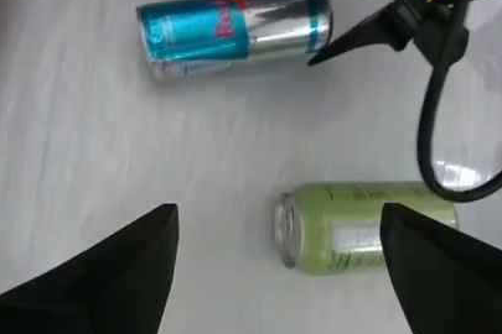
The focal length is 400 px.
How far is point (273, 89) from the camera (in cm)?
33.0
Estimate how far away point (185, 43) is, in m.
0.26
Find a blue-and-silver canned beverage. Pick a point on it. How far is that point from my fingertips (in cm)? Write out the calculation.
Where the fingertips would meet: pixel (276, 220), depth ≈ 11.0 cm
Blue-and-silver canned beverage: pixel (220, 30), depth ≈ 26.3 cm
Forward = object depth − fingertip depth = 26.3 − 11.0 = 15.3 cm
Right of the fingertips ≈ -2.3 cm
Down from the fingertips ≈ -9.8 cm
Distance = √(forward² + right² + down²) = √(15.3² + (-2.3)² + (-9.8)²) = 18.3 cm
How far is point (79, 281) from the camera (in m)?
0.06
